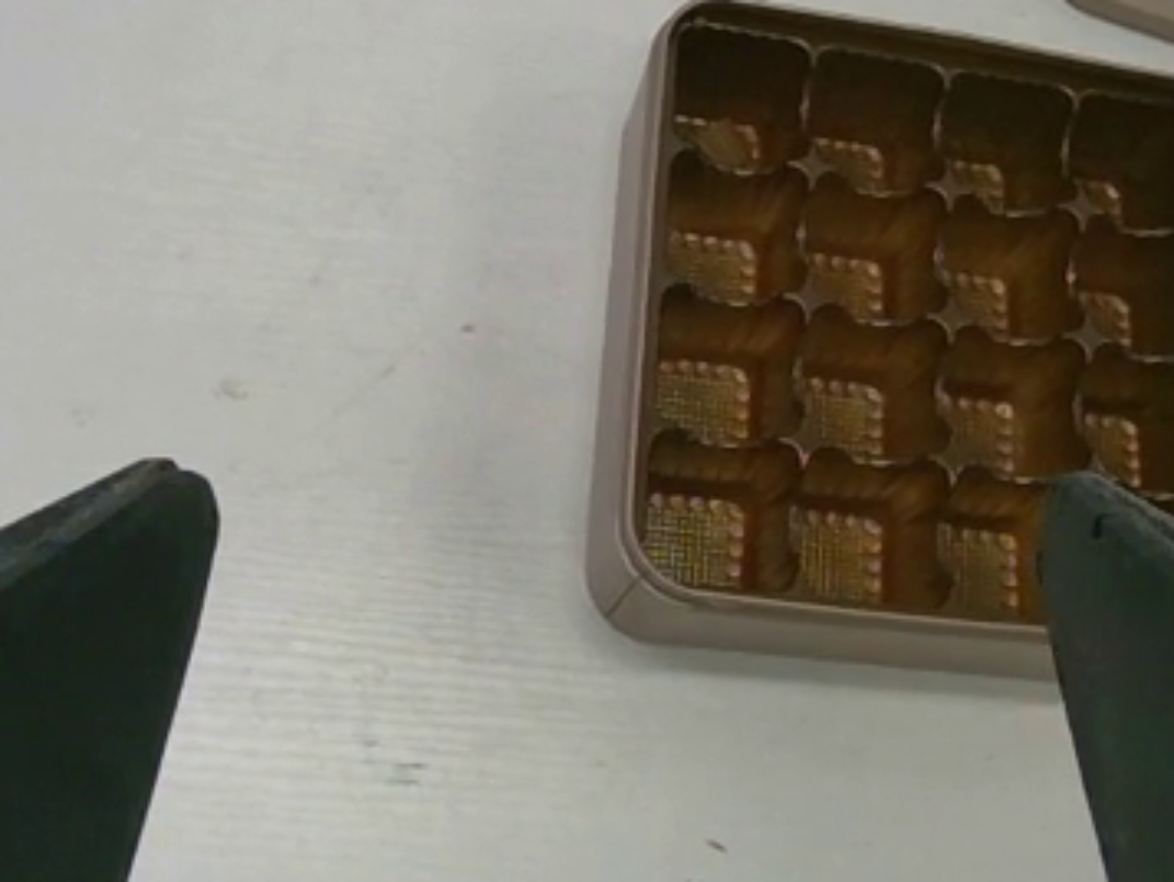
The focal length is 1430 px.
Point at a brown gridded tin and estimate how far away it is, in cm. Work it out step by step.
Pixel: (932, 274)
Endpoints: (916, 662), (974, 42)
Apparent span = sqrt((974 - 916)^2 + (662 - 42)^2) = 623 px
Physical span ≈ 19.0 cm
Distance from the camera = focal length * physical span / apparent span = 1430 * 19.0 / 623 = 43.6 cm
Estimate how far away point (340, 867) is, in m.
0.373
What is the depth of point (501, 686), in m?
0.397
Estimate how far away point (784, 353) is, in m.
0.433
